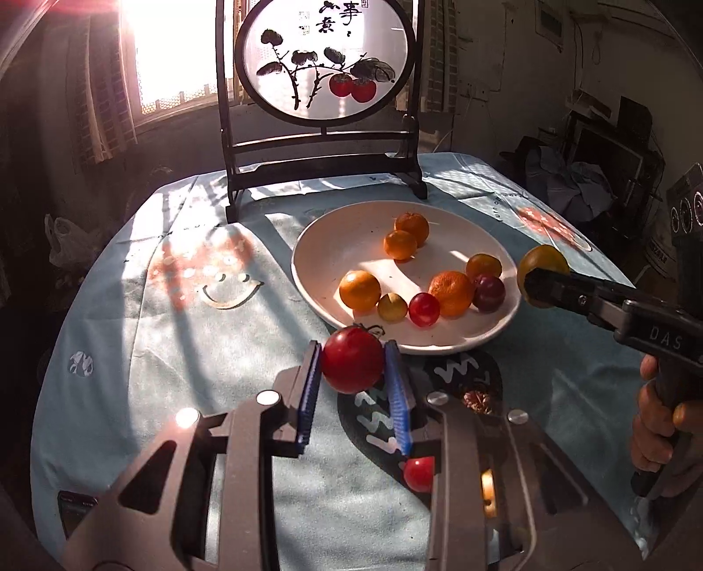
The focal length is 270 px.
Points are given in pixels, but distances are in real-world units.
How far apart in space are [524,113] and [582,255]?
1191 millimetres

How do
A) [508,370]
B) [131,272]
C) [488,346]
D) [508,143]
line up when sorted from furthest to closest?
[508,143] → [131,272] → [488,346] → [508,370]

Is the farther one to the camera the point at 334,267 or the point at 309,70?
the point at 309,70

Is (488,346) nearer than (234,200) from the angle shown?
Yes

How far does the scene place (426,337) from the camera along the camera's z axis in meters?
0.236

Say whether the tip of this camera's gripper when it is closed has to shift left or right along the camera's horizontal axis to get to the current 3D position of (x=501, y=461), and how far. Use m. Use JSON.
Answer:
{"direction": "right", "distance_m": 0.043}

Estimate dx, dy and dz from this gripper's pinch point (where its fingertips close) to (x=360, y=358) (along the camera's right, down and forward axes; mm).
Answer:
(4, -1, -18)

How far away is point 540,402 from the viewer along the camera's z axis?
0.596 ft

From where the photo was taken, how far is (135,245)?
1.095 feet

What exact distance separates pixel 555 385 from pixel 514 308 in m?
0.091

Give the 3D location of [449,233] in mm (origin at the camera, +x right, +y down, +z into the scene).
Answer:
(138, -65, 361)

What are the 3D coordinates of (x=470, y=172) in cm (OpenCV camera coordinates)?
(29.0, -25.9, 57.8)

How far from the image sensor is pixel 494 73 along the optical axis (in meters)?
0.885

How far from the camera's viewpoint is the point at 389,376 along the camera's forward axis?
103 millimetres

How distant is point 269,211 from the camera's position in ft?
1.349

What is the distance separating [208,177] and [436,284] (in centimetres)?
58.4

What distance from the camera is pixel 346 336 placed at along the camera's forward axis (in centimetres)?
11.7

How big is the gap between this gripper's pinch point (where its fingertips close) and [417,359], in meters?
0.117

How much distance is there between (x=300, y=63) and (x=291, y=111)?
0.300 feet

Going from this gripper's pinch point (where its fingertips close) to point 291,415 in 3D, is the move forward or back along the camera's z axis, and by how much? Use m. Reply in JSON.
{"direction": "back", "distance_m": 0.056}

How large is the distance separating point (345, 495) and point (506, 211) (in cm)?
49.8

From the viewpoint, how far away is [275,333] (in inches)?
9.65

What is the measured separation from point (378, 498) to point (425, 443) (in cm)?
12.9

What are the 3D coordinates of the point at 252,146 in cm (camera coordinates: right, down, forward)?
(-17.1, -22.7, 40.5)

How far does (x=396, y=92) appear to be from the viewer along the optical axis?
14.94 inches

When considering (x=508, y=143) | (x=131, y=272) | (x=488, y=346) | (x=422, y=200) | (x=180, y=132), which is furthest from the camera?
(x=508, y=143)
